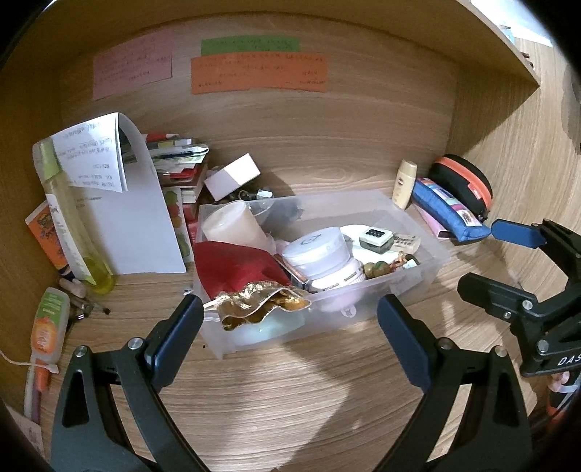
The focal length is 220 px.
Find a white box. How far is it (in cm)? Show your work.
Pixel: (232, 176)
Opposite edges: (208, 191), (254, 162)
Size in the image = sqrt((254 - 208)**2 + (191 - 162)**2) = 54 px
Real size ~ 7.2 cm
Distance = focal length * real size / size in the image = 220 * 7.2 / 54 = 29.3 cm
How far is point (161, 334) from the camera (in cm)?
7.0
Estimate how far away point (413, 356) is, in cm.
6.7
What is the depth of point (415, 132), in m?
0.372
